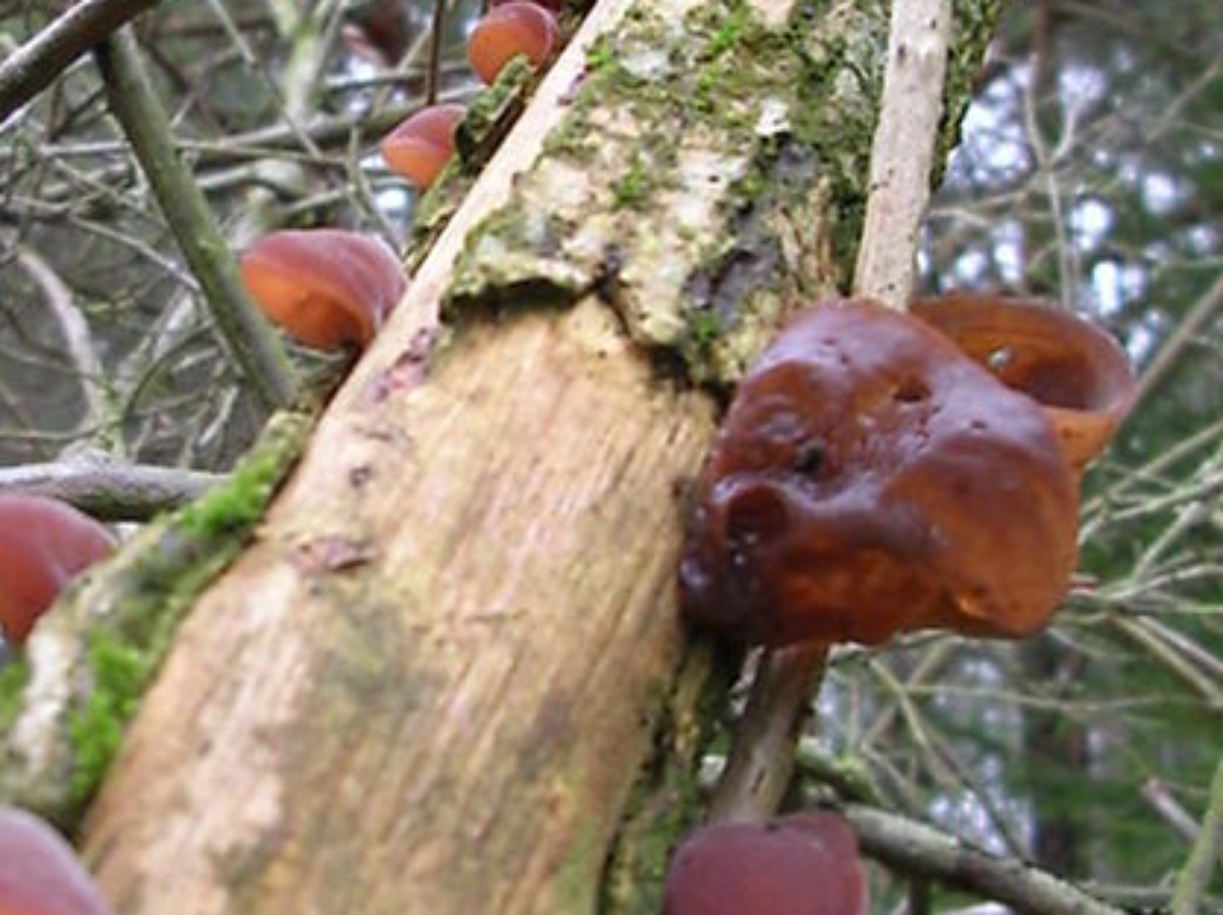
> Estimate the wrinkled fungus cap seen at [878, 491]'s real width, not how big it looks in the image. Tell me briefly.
Something like 5.3 cm.
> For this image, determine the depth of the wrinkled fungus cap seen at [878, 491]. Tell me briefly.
42.3 cm from the camera.
